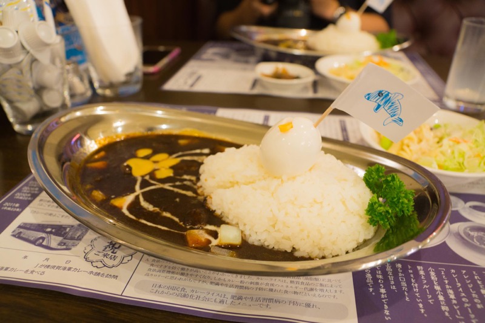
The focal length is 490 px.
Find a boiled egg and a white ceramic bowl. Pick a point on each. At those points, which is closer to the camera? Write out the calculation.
Boiled egg: pixel (290, 146), depth ≈ 34.3 cm
White ceramic bowl: pixel (349, 59), depth ≈ 65.3 cm
Comparison: 34.3 < 65.3
Closer to the camera: boiled egg
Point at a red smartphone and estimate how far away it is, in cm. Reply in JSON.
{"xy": [158, 57], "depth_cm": 72.9}
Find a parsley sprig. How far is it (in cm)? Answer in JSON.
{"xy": [390, 208], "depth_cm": 33.2}
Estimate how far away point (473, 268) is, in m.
0.34
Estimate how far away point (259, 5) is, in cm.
84.9
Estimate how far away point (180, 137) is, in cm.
44.9
